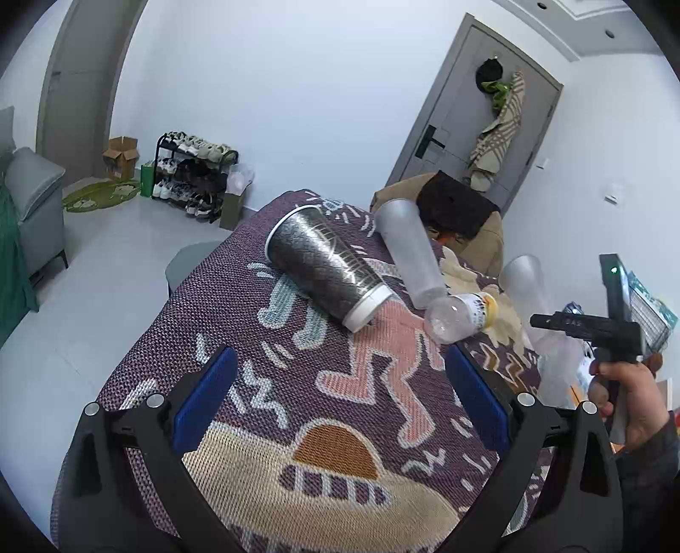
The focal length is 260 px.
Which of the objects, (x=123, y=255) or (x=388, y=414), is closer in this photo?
(x=388, y=414)

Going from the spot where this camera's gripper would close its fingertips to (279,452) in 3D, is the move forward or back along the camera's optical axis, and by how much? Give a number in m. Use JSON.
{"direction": "forward", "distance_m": 0.020}

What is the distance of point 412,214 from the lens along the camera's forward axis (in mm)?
430

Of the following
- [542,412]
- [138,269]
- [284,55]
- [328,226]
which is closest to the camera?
[542,412]

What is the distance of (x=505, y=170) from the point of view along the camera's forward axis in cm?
147.2

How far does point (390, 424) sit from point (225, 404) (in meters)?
0.140

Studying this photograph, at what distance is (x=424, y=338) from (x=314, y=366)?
0.164 m

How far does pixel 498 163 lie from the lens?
1.326 meters

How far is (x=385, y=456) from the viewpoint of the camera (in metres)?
0.173

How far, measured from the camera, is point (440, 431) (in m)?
0.210

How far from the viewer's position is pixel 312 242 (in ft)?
0.892

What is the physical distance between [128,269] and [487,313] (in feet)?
5.081

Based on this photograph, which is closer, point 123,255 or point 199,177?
point 123,255

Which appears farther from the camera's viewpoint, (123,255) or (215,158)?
(215,158)

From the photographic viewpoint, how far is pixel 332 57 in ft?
4.054

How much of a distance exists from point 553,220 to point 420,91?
113.0cm

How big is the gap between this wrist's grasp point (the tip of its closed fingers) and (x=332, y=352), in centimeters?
12.9

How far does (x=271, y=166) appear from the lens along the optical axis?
65.34 inches

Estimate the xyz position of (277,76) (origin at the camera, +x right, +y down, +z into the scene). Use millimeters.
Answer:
(-407, -1278, 1315)

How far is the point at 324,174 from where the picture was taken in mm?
1668

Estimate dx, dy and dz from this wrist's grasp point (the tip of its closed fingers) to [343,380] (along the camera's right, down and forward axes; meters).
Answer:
(0.003, 0.065, 0.097)

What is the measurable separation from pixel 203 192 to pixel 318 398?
1813mm

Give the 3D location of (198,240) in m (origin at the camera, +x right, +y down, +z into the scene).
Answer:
(-0.913, -0.209, 1.499)

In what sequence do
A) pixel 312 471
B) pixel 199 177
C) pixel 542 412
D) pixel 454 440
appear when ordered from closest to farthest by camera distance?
pixel 542 412, pixel 312 471, pixel 454 440, pixel 199 177

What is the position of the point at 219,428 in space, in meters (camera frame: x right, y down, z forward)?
(-0.085, 0.109, 0.145)

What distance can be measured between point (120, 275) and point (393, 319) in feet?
4.609

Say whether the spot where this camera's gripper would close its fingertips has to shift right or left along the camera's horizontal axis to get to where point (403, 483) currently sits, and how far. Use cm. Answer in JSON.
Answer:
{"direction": "right", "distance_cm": 5.2}
